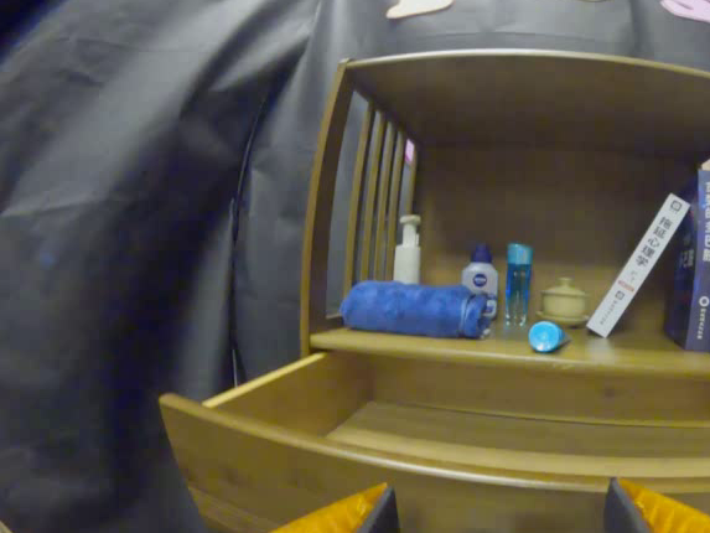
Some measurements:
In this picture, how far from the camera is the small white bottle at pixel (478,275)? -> ~24.4 inches
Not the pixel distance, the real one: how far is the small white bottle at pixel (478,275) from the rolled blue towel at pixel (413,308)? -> ~8.6 inches
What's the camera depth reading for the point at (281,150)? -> ~33.8 inches
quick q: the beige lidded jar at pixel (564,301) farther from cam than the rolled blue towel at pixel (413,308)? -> Yes
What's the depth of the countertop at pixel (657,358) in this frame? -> ~12.4 inches
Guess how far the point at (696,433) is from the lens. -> ~12.2 inches
